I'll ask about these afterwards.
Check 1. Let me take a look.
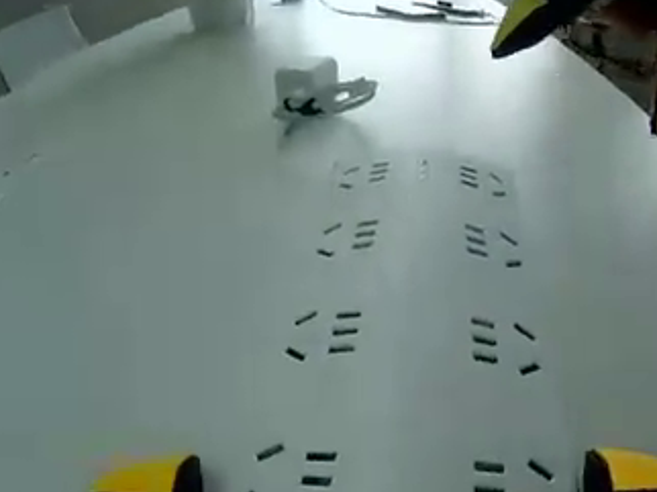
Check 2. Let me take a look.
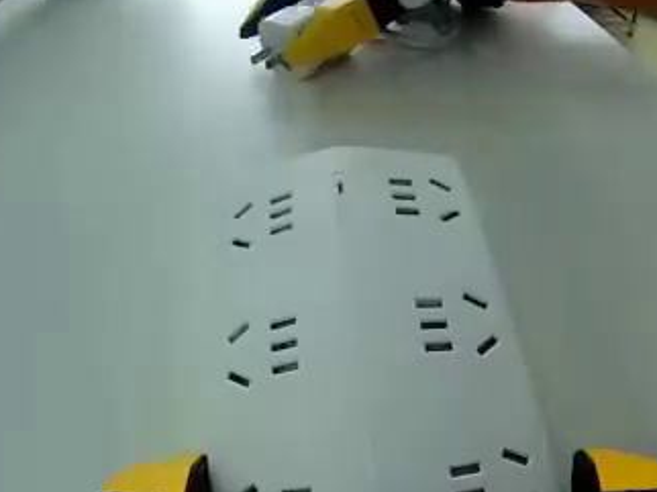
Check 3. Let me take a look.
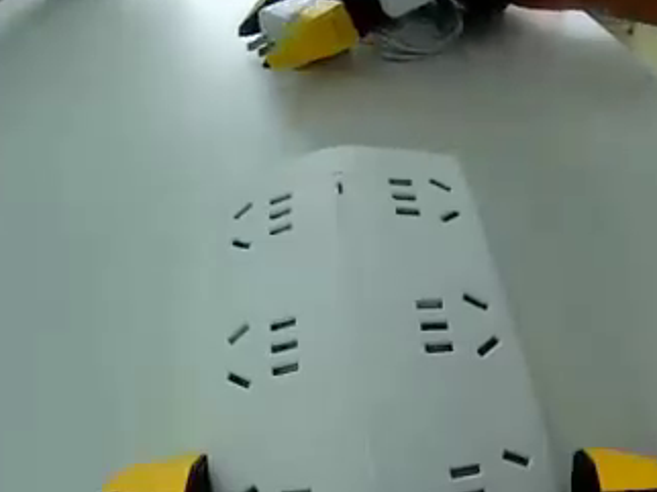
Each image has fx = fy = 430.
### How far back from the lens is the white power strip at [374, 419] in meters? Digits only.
0.097

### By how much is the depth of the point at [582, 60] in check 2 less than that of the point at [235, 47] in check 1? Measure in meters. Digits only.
0.352

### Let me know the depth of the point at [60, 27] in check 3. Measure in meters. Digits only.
0.420

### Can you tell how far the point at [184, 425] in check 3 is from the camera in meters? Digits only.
0.133

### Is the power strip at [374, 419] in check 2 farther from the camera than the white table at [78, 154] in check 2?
no

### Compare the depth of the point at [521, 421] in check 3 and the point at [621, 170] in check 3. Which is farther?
point at [621, 170] in check 3

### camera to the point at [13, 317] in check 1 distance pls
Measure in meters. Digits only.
0.186

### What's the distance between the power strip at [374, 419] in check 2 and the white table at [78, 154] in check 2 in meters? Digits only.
0.240

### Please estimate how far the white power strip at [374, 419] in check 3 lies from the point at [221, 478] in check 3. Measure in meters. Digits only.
0.043

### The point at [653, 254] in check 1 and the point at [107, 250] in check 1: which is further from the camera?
point at [107, 250] in check 1

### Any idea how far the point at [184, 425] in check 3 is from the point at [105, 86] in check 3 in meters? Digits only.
0.264

